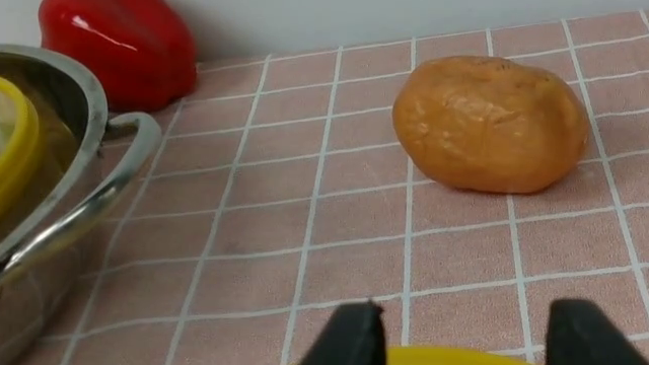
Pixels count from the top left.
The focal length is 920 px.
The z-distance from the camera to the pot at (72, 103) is 16 in.
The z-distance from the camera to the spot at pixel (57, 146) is 15 in.
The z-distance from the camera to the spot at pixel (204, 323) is 15 in.
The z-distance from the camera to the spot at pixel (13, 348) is 14 in.
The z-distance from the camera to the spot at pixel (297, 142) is 19 in.
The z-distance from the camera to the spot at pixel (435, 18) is 22 in.
